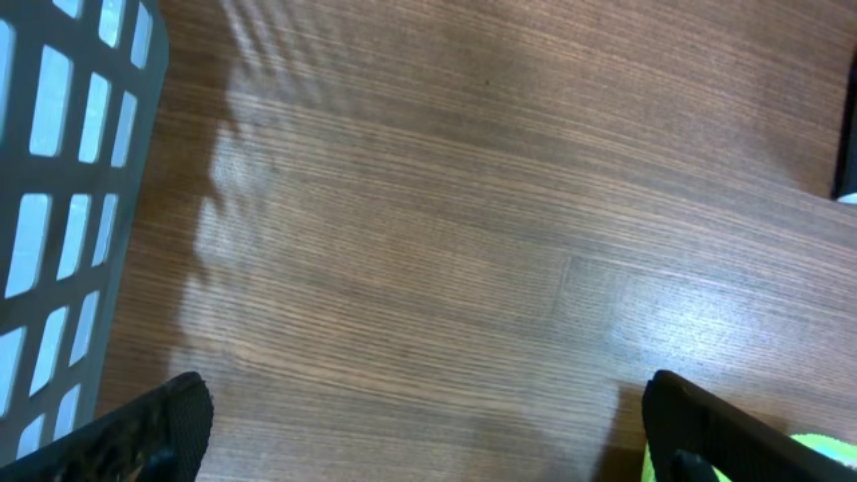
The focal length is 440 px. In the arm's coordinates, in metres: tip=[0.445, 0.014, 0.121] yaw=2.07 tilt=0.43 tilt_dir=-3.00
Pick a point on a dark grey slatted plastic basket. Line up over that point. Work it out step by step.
Dark grey slatted plastic basket: at (82, 46)
Where the gripper would land: (387, 292)
Offset right in the picture ≈ -0.097 m
Offset up in the picture ≈ 0.091 m
Picture right, in the arm's axes = (cos(yaw), sin(yaw)) = (cos(2.07), sin(2.07)) = (-0.479, 0.878)
Picture up, in the arm's axes = (-sin(yaw), cos(yaw)) = (-0.878, -0.479)
Move = offset right × picture right + offset up × picture up = -0.097 × (-0.479, 0.878) + 0.091 × (-0.878, -0.479) = (-0.033, -0.129) m
Goal = tip + move = (0.445, 0.014) + (-0.033, -0.129) = (0.412, -0.115) m
Distance to move = √((-0.033)² + (-0.129)²) = 0.133 m
Lined up before moving (within 0.02 m)? 0.133 ≥ 0.02, so no
